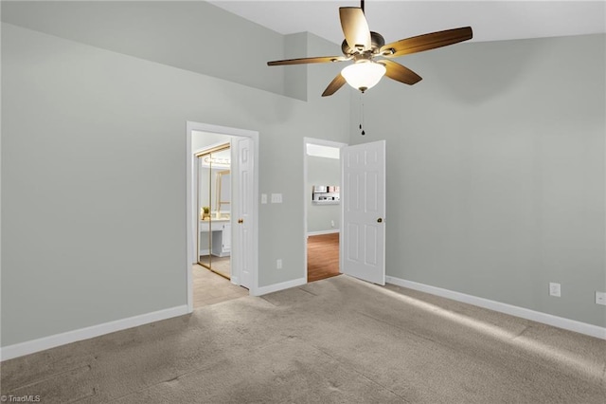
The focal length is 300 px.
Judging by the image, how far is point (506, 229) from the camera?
329 centimetres

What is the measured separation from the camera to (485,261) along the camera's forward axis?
345 cm

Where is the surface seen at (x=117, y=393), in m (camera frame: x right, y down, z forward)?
(-1.20, 1.24, 1.96)

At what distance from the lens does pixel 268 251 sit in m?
3.95

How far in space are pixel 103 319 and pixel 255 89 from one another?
2.92m

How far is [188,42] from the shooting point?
367 cm

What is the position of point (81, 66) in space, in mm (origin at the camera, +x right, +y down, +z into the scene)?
(-1921, -1173, 2629)

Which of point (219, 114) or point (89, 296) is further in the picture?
point (219, 114)

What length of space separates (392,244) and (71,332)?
3.73m

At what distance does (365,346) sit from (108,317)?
2348 mm

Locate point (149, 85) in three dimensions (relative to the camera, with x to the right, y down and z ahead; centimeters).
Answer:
(-151, -114, 297)

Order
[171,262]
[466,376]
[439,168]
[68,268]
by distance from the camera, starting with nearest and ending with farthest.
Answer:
[466,376]
[68,268]
[171,262]
[439,168]

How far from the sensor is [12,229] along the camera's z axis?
2.37 metres

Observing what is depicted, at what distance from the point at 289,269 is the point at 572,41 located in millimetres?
3892

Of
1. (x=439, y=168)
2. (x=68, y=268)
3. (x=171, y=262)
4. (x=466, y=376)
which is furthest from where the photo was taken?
(x=439, y=168)

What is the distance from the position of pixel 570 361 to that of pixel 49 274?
426 centimetres

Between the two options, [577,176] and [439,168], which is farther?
[439,168]

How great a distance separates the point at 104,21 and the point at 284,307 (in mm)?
3561

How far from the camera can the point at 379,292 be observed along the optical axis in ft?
13.0

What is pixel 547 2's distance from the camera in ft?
8.20

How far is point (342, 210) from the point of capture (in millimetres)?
4730

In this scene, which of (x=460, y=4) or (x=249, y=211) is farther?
(x=249, y=211)

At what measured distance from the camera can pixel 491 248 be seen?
3396mm
